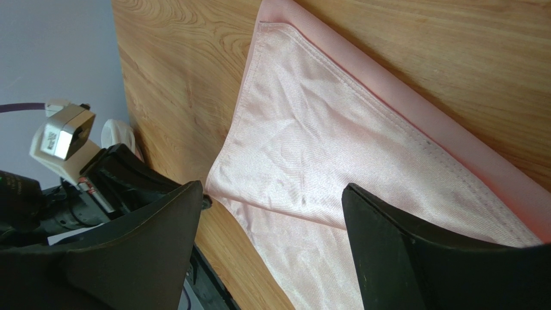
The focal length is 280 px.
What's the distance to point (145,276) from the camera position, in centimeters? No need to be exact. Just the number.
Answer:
9
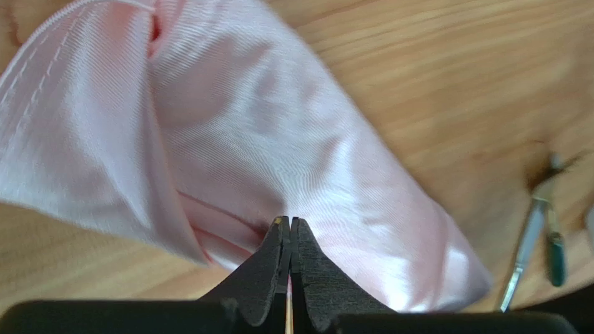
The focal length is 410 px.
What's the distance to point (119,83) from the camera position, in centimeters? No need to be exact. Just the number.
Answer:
11
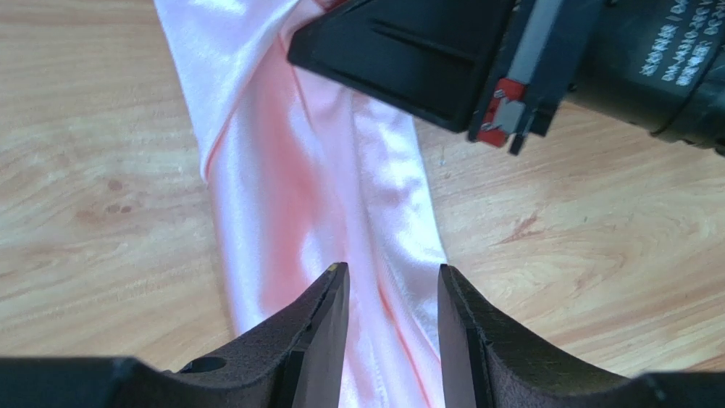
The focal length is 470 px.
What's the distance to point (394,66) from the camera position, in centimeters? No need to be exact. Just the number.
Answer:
17
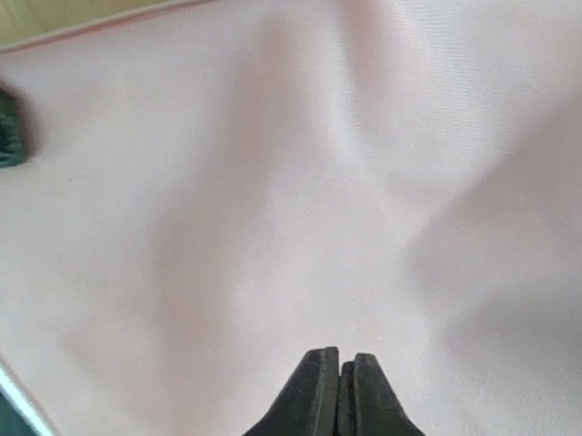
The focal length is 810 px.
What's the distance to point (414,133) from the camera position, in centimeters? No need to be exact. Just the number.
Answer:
15
